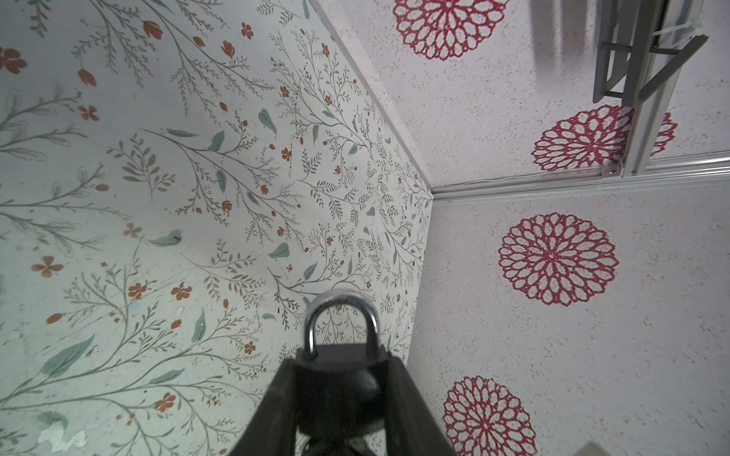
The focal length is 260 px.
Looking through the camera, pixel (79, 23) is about 202 mm away.
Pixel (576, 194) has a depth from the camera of 599 mm.
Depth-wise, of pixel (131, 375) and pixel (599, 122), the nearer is pixel (131, 375).
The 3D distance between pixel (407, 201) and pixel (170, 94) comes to 506 mm.
